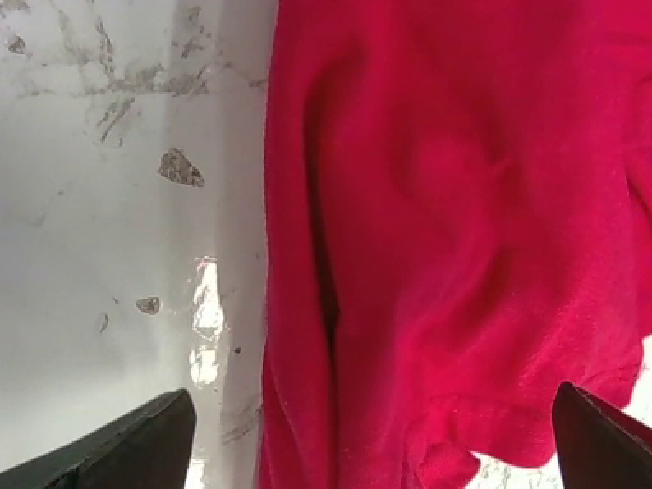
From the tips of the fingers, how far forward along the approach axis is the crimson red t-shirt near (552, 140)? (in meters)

~0.050 meters

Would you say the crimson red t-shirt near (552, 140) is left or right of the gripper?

right

